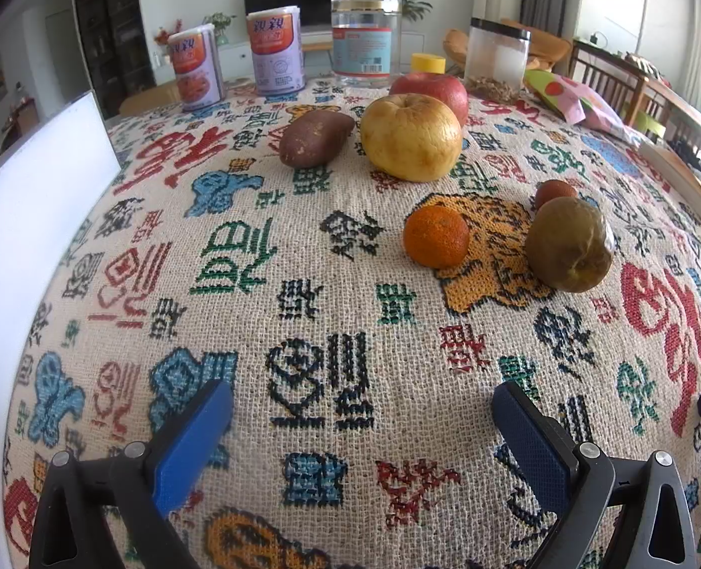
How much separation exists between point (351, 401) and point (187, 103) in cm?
41.9

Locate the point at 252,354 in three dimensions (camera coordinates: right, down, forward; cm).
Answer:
(-4.0, 2.8, 12.0)

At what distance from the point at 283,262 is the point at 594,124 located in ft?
1.514

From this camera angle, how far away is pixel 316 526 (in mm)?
79

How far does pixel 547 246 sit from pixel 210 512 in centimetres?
17.6

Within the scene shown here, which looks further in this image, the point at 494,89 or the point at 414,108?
the point at 494,89

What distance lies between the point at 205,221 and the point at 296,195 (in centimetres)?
6.0

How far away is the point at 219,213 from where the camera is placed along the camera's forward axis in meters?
0.178

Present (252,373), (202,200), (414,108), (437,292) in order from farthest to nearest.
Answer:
(202,200) > (414,108) > (437,292) > (252,373)

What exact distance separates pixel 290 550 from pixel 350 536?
0.021 m

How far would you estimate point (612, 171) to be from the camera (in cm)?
22.5

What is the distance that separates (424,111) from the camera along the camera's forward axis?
0.156 m

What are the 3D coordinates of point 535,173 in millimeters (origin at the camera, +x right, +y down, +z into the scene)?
(148, -91, 206)

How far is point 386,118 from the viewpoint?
0.161 metres

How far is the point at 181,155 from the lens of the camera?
0.786 ft

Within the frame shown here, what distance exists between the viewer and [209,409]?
0.086 metres

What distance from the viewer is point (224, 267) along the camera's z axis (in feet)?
0.493

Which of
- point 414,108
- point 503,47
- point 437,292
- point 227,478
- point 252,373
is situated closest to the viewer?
point 227,478

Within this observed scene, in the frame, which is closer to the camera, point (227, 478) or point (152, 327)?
point (227, 478)

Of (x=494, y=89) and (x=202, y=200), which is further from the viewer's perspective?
(x=494, y=89)

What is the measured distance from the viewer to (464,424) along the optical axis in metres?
0.099

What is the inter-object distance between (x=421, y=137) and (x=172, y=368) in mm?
172

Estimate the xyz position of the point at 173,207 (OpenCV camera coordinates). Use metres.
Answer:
(-0.124, -0.054, 0.187)
